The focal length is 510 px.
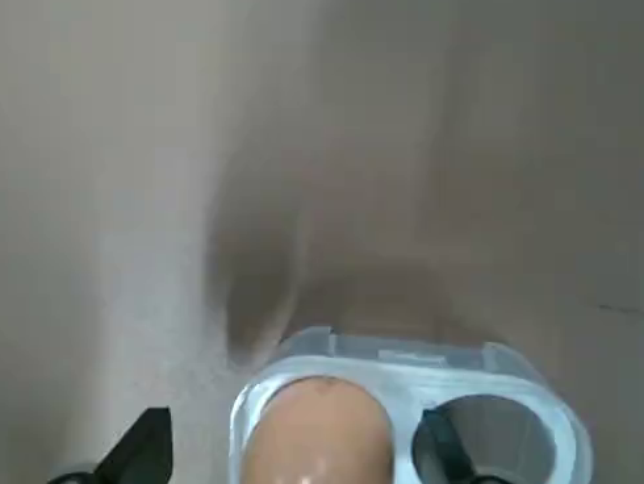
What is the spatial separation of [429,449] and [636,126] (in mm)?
115

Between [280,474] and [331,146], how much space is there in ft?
0.324

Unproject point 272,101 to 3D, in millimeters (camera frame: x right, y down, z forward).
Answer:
(-16, -45, 167)

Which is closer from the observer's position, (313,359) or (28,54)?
(313,359)

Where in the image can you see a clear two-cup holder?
(521,418)

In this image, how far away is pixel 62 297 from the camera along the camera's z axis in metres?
0.188

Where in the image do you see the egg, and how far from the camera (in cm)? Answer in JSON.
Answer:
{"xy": [312, 476], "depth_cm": 12.2}

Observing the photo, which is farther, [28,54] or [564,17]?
[28,54]

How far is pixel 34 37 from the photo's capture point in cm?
17.2

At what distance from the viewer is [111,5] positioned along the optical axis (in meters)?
0.168

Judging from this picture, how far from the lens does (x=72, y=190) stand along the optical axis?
0.590ft

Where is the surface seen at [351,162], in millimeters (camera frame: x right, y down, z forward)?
(10, -26, 167)

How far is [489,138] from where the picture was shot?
0.526 ft

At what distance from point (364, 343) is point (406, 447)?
34mm

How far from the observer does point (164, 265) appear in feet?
0.592

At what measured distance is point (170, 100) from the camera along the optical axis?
0.559 ft

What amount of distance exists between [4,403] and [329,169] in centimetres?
15.8

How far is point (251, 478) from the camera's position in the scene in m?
0.127

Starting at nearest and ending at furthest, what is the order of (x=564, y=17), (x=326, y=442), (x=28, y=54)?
1. (x=326, y=442)
2. (x=564, y=17)
3. (x=28, y=54)
